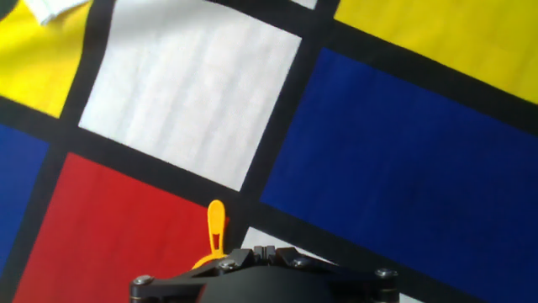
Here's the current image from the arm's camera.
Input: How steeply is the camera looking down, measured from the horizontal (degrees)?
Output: 85°
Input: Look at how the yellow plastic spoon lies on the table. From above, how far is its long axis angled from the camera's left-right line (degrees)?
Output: 76°
